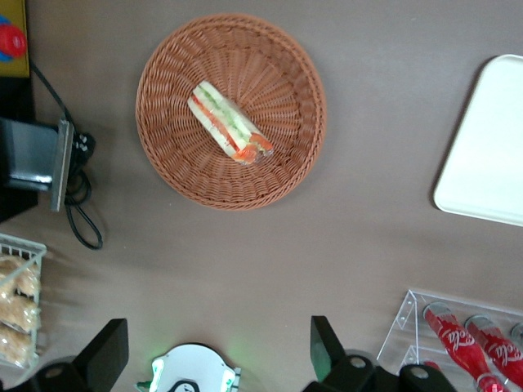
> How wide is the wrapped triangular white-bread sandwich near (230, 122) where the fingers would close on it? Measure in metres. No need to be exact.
0.05 metres
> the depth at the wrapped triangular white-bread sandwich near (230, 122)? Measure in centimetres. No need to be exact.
44 centimetres
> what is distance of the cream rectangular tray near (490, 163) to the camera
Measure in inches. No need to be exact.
21 inches
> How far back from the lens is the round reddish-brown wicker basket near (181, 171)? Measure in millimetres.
536 millimetres
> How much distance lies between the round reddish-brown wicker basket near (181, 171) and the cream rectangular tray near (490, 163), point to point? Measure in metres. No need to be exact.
0.53 metres
